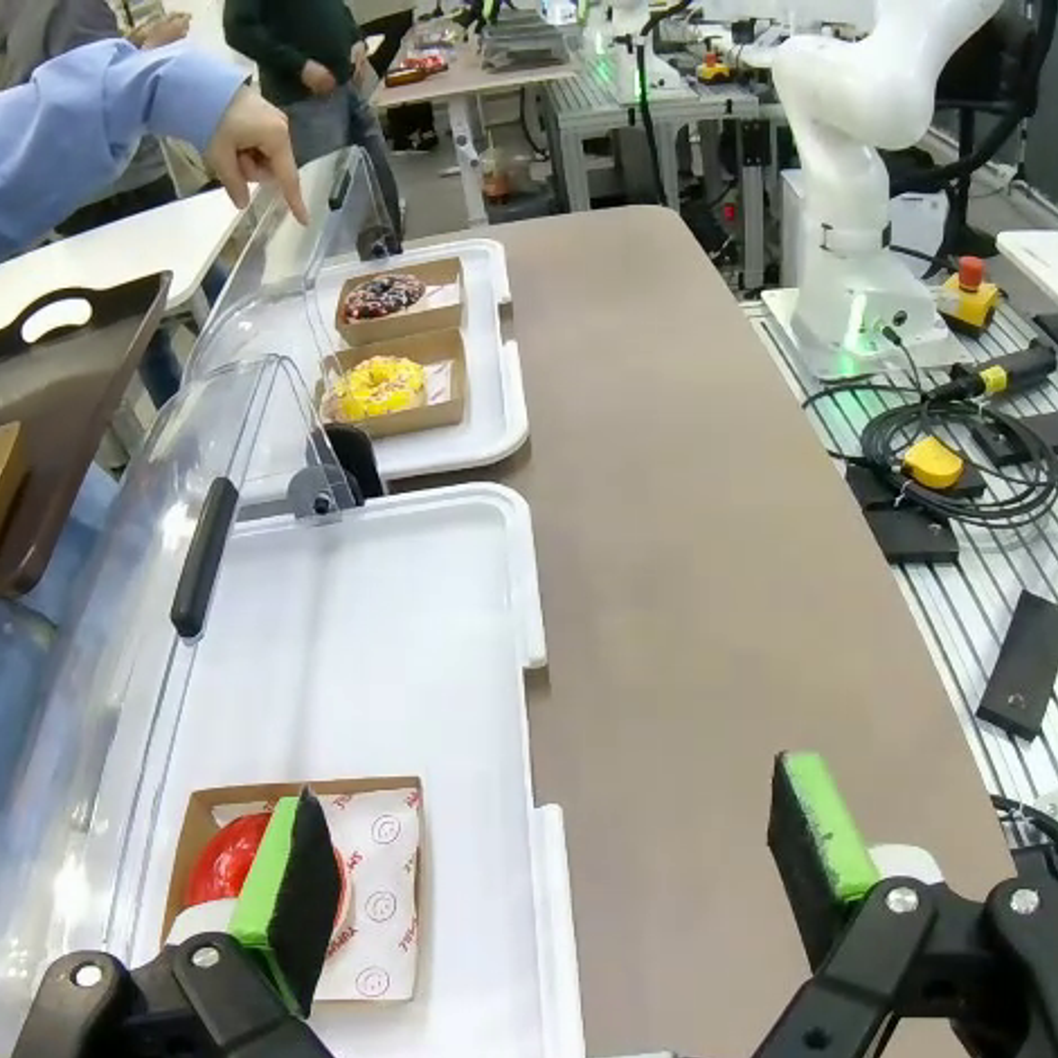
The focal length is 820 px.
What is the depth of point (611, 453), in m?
0.667
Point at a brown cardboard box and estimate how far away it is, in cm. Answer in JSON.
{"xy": [444, 271], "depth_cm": 93.3}
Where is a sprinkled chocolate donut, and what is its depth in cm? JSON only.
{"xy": [379, 298], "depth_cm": 85.6}
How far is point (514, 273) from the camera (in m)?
0.946
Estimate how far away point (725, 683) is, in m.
0.488
